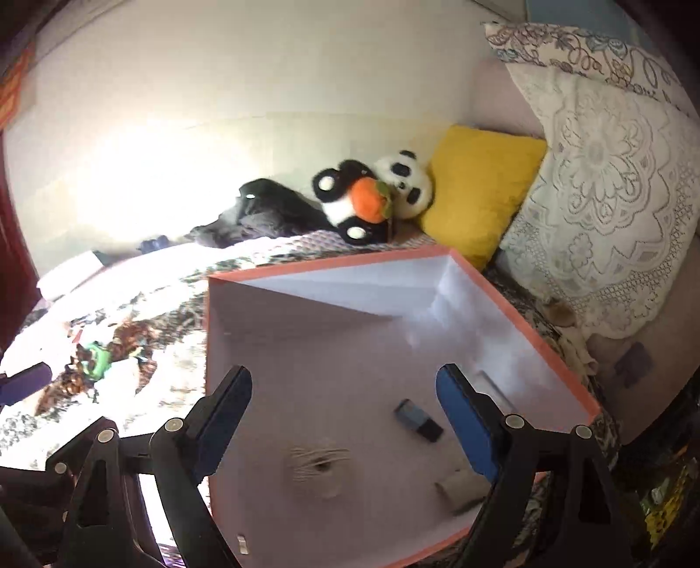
What's the range from the camera to the spot at pixel (211, 445)? Report lengths in centimetres. Reply in plain English.
The depth is 6.9 centimetres.

Guess how far the spot at pixel (557, 162) is from the lens. Report lengths in centimetres. Reply in plain English.
That's 40.3 centimetres.

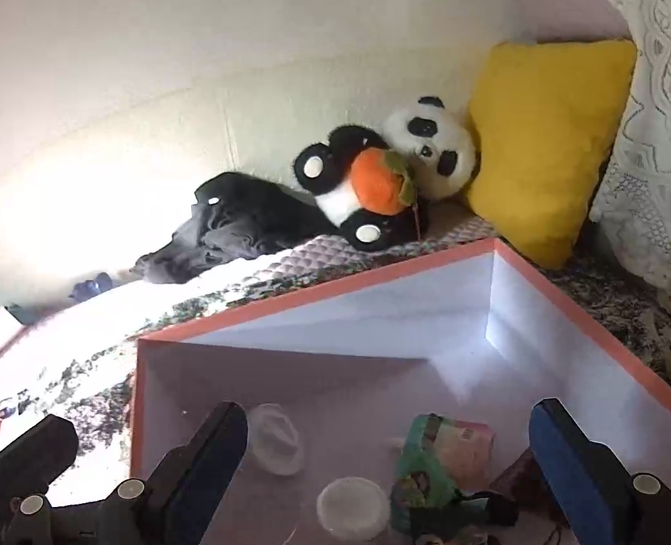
What's the range from the camera to the spot at pixel (235, 288)? Report lengths in centimetres. Reply in plain English.
The depth is 60.8 centimetres.

Guess how far the spot at pixel (623, 222) is from the lens. Report lengths in centimetres. Reply in plain English.
That's 50.1 centimetres.

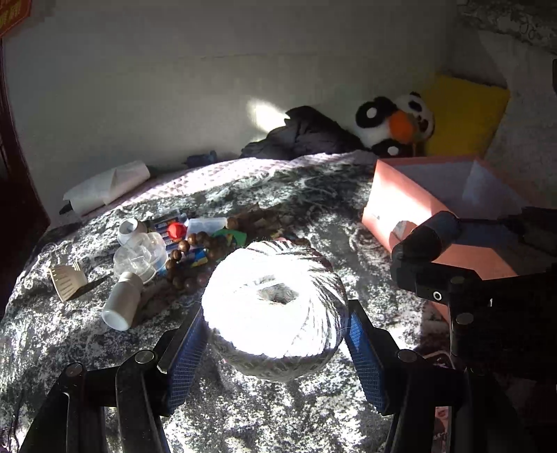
What's the range from the camera to the spot at pixel (237, 435)? Report lengths in centimetres. Reply in plain English.
The depth is 18.3 centimetres.

Guess how far the spot at pixel (134, 173) is from the lens. Report lengths in centimetres. Reply in plain English.
That's 54.3 centimetres.

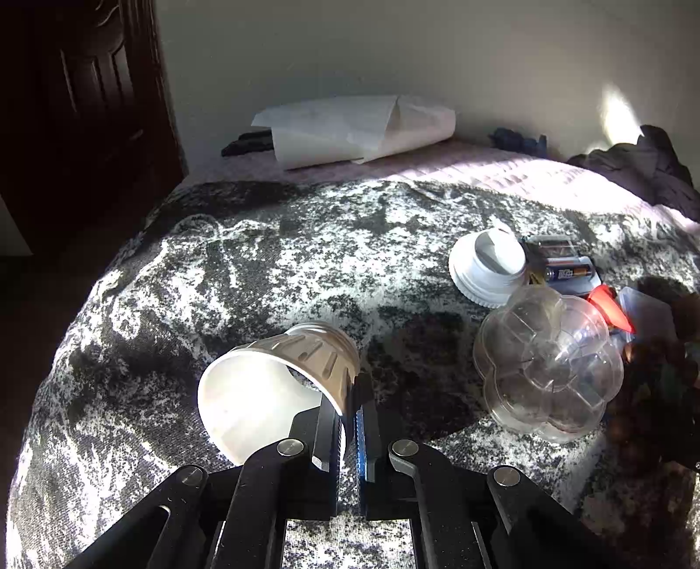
What's the range from the camera to the spot at pixel (225, 70)? Report lengths in centimetres. Reply in plain English.
The depth is 37.8 centimetres.

Guess how far the spot at pixel (149, 65) is from the lens. Report lengths in centimetres. Reply in plain English.
That's 33.8 centimetres.

